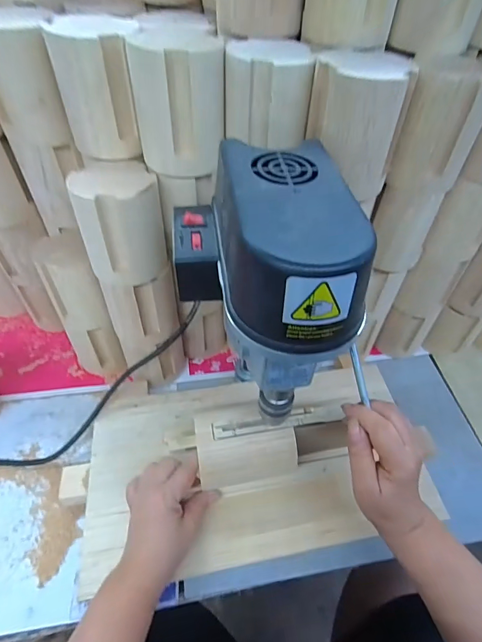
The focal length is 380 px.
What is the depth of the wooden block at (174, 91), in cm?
34.9
